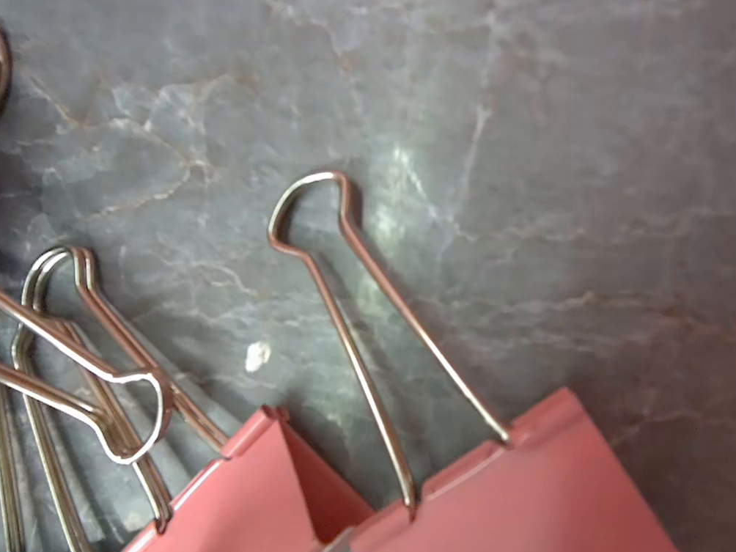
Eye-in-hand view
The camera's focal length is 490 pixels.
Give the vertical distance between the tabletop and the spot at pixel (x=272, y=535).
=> It's 0.019 m up.
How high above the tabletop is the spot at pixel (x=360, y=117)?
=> It's 0.000 m up.
